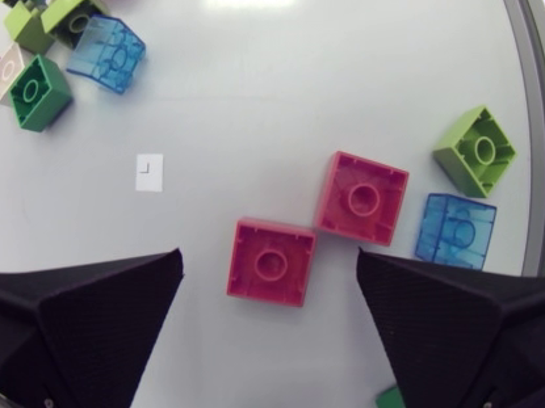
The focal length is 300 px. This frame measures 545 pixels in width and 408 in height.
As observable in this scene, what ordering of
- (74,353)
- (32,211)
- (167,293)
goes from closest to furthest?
(74,353) → (167,293) → (32,211)

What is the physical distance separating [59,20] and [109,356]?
158mm

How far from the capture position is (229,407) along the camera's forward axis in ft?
0.479

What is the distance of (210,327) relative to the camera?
0.467 ft

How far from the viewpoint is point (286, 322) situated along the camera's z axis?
141mm

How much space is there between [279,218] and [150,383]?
13.0cm

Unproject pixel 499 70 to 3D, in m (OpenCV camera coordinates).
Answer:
(0.138, -0.077, 0.127)

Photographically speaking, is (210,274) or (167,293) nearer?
(167,293)

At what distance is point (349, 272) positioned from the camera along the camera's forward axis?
0.138m

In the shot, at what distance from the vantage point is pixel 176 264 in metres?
0.105

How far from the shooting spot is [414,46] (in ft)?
0.422

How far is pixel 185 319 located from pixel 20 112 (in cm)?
15.0

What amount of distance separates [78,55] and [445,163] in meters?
0.182

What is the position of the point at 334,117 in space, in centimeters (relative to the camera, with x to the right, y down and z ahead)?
(2.9, -4.0, 13.3)

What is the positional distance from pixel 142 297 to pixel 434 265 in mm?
83

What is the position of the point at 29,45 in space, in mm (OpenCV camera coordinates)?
(-152, -95, 119)

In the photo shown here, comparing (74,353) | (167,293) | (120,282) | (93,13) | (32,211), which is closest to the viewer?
(74,353)

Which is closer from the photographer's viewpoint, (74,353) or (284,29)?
(74,353)

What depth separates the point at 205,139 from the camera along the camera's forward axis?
0.446ft

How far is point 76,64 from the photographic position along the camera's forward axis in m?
0.105

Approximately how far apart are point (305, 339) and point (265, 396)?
46 mm

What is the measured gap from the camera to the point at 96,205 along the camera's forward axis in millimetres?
140
